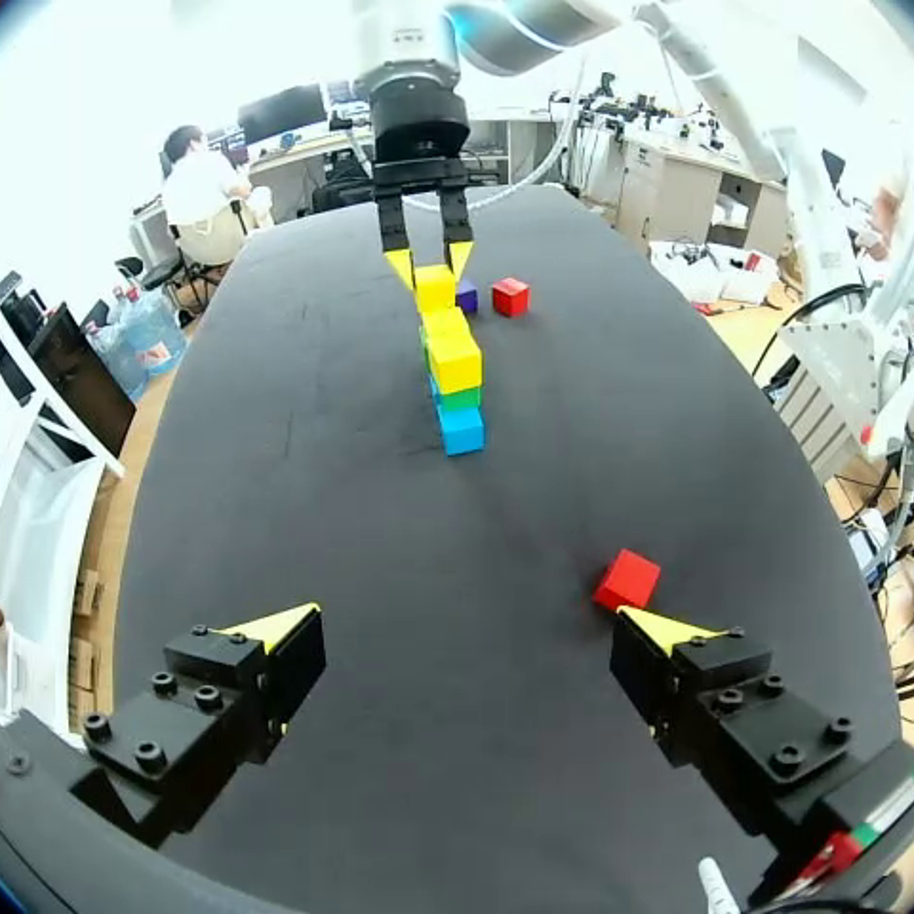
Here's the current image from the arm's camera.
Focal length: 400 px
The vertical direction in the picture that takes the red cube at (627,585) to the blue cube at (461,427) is up.
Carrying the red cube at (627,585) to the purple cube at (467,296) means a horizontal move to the left in the frame.
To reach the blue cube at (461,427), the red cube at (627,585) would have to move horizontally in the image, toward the left.
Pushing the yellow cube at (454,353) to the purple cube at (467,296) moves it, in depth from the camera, farther
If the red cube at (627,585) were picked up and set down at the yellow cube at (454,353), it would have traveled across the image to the left.
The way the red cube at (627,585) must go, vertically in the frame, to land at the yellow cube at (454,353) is up.
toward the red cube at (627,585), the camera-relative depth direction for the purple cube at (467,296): closer
